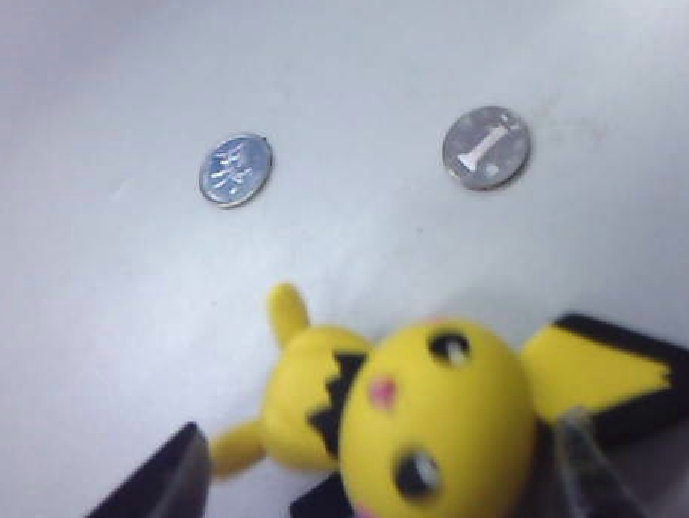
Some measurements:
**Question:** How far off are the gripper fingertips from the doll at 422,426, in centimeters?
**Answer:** Roughly 0.6cm

